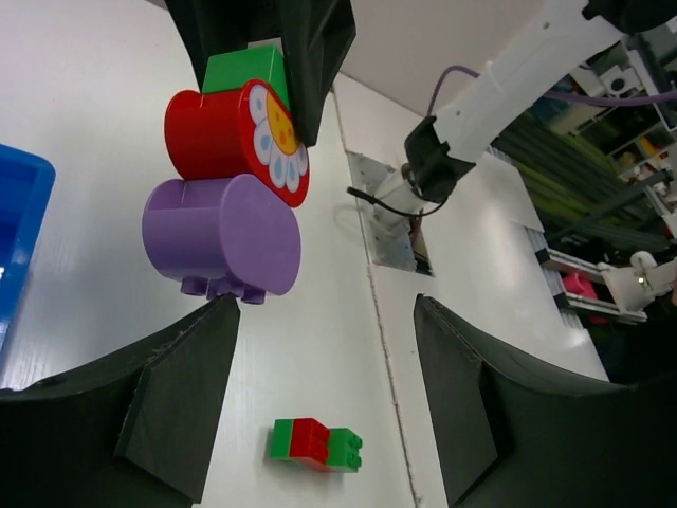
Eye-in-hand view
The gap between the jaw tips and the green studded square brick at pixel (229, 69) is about 0.10 meters.
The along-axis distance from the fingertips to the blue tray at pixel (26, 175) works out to 0.14 meters.
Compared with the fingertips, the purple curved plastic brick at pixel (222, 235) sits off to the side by 0.03 meters left.
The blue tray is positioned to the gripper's left.
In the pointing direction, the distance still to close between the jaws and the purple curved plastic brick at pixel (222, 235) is 0.01 meters.
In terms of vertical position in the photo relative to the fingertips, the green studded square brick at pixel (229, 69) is further up.
